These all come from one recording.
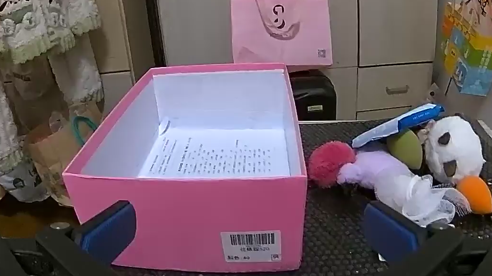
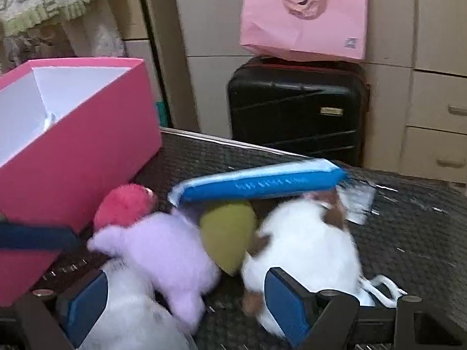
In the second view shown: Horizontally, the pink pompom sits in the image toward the left.
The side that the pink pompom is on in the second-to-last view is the right.
